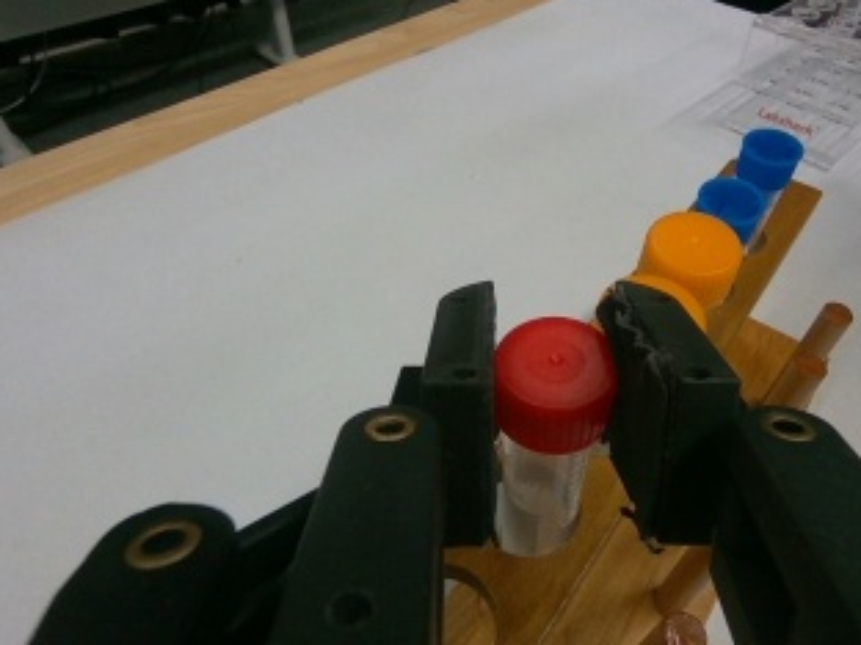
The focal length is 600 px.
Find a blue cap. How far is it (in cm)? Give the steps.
Location: (771, 147)
Opposite edges: (743, 144), (793, 169)
Apparent size = √((793 − 743)² + (169 − 144)²) = 56 px
Physical size ≈ 1.5 cm
Depth = focal length × physical size ÷ apparent size = 600 × 1.5 ÷ 56 = 16.1 cm
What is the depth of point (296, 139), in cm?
38.6
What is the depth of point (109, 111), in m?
1.562
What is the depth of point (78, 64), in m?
1.738
